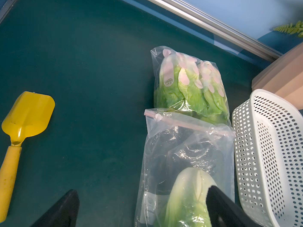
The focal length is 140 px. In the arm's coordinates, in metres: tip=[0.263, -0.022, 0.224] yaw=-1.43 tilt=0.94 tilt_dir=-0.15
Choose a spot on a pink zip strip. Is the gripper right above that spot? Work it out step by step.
Pink zip strip: pixel (182, 124)
Where the gripper would land: (101, 182)
Error right in the picture ~ 0.146 m
Error up in the picture ~ 0.102 m
Picture right, in the arm's axes = (cos(yaw), sin(yaw)) = (cos(-1.43), sin(-1.43)) = (0.140, -0.990)
Picture up, in the arm's axes = (-sin(yaw), cos(yaw)) = (0.990, 0.140)
Move = error right * picture right + error up * picture up = 0.146 * (0.140, -0.990) + 0.102 * (0.990, 0.140) = (0.121, -0.130) m
Target = tip + move = (0.263, -0.022) + (0.121, -0.130) = (0.384, -0.152) m
Distance to move = sqrt(0.121**2 + (-0.130)**2) = 0.178 m
Lined up (within 0.02 m)? 0.178 >= 0.02, so no
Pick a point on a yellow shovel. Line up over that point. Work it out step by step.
Yellow shovel: pixel (27, 114)
Where the gripper would land: (101, 182)
Error right in the picture ~ -0.135 m
Error up in the picture ~ 0.098 m
Picture right, in the arm's axes = (cos(yaw), sin(yaw)) = (cos(-1.43), sin(-1.43)) = (0.140, -0.990)
Picture up, in the arm's axes = (-sin(yaw), cos(yaw)) = (0.990, 0.140)
Move = error right * picture right + error up * picture up = -0.135 * (0.140, -0.990) + 0.098 * (0.990, 0.140) = (0.078, 0.147) m
Target = tip + move = (0.263, -0.022) + (0.078, 0.147) = (0.341, 0.125) m
Distance to move = sqrt(0.078**2 + 0.147**2) = 0.166 m
Lined up before moving (within 0.02 m)? 0.166 >= 0.02, so no
